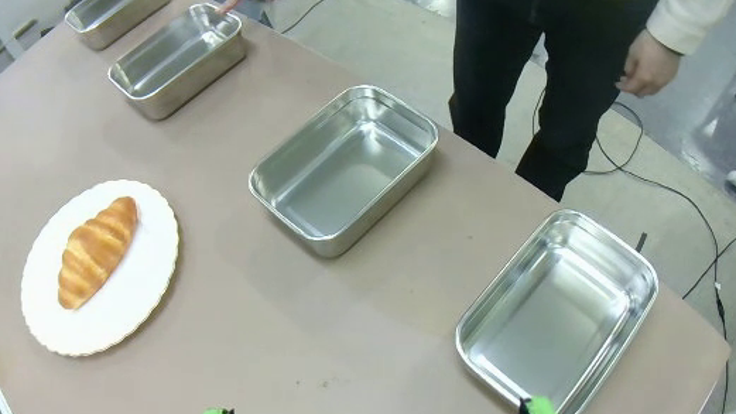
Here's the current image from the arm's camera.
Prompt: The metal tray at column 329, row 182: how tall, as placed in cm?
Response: The metal tray at column 329, row 182 rises 5.4 cm from the table.

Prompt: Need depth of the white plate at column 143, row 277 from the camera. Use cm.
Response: The distance between the lens and the white plate at column 143, row 277 is 53.4 cm.

